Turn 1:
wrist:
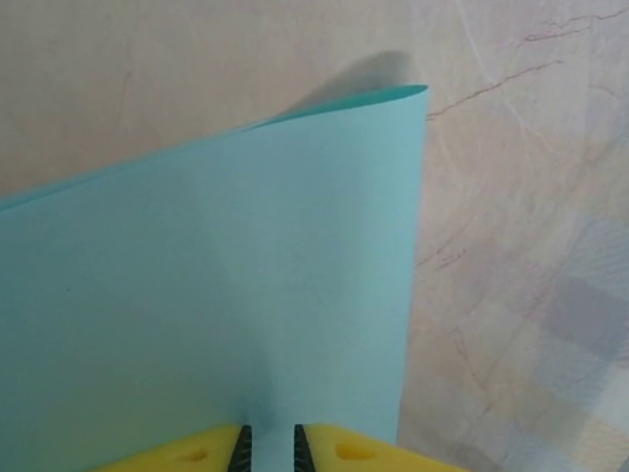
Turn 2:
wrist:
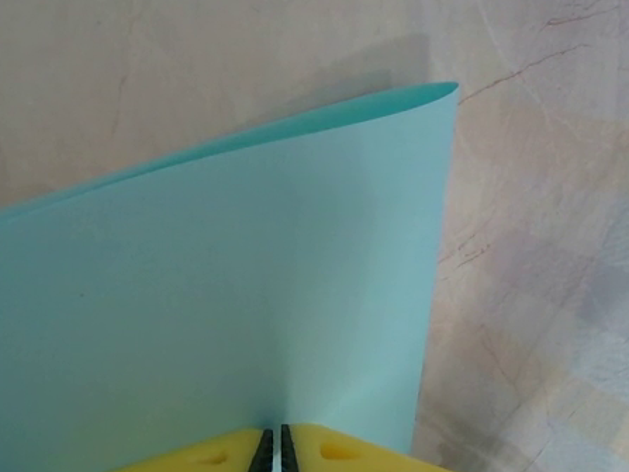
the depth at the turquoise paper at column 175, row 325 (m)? 0.067 meters
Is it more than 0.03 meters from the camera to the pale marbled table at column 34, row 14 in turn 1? yep
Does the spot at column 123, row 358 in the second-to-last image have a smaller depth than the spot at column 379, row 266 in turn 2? yep
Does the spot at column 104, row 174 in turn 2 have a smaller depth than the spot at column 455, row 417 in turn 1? yep
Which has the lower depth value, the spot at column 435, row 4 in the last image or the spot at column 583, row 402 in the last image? the spot at column 435, row 4 in the last image
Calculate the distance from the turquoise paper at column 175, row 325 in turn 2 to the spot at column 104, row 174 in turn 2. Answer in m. 0.021 meters
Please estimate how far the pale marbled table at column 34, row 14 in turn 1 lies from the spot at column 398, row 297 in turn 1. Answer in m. 0.079 meters
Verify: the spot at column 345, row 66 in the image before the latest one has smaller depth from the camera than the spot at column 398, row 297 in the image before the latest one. yep
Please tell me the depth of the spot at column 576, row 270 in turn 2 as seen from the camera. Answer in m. 0.167 meters
